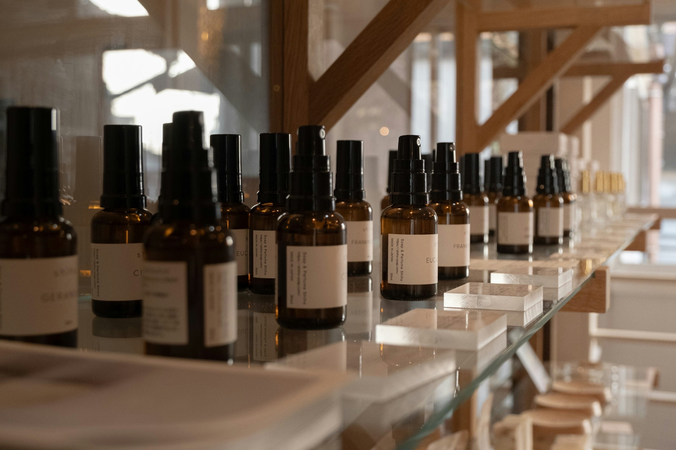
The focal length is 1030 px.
The black pump nozzle at column 311, row 173 is at a depth of 56.0cm.
Subtracting the depth of the black spray pump cap at column 188, row 173 from that of the clear acrylic block at column 493, row 296 gives 15.2cm.
The distance between the lens and the point at column 129, row 28 is 71.3cm.
Depth comparison of the point at column 107, row 96 and the point at column 209, row 89: the farther is the point at column 209, row 89.
From where the picture was taken, the point at column 201, row 313 is about 46.4cm away.
The 3D distance between the black spray pump cap at column 188, row 173 and the black pump nozzle at column 311, row 173 comes to 10.1cm.
distance from the clear acrylic block at column 493, row 296 to the point at column 209, row 89 is roughly 31.6cm
